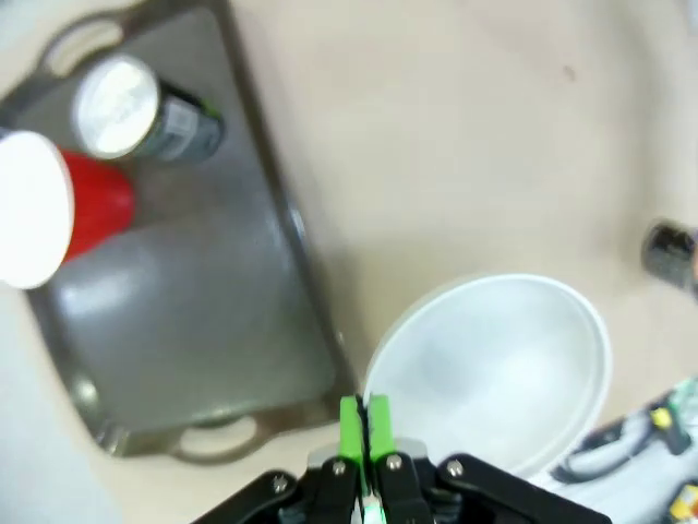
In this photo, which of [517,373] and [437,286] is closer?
[517,373]

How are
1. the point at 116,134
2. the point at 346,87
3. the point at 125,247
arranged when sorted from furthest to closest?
the point at 125,247 > the point at 346,87 > the point at 116,134

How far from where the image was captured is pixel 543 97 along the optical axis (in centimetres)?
27.5

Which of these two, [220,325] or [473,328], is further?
[220,325]

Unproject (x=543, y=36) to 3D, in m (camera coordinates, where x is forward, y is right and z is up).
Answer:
(0.264, 0.163, 0.194)

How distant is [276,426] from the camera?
12.60 inches

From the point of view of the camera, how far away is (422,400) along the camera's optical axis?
0.184 metres

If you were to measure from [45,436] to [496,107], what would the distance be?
0.598 meters

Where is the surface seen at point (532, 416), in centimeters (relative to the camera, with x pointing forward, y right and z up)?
(17.5, 9.3, -7.5)

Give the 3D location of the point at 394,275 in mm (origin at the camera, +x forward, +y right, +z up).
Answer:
(307, 35, -6)

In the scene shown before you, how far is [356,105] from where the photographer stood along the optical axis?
0.280 meters

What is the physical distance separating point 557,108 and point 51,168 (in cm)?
36.7

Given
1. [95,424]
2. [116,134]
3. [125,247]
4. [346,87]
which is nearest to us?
[116,134]

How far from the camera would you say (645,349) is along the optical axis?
322mm

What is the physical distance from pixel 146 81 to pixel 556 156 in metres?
0.298

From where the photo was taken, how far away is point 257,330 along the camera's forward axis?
31.6 cm

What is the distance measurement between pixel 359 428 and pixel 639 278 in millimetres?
327

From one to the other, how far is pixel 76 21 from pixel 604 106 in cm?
46.2

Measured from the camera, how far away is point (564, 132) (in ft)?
0.922

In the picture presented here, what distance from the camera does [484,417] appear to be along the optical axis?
184 mm

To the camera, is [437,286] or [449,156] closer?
[449,156]

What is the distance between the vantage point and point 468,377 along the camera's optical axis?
18.3 centimetres

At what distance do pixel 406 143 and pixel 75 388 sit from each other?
1.255 feet
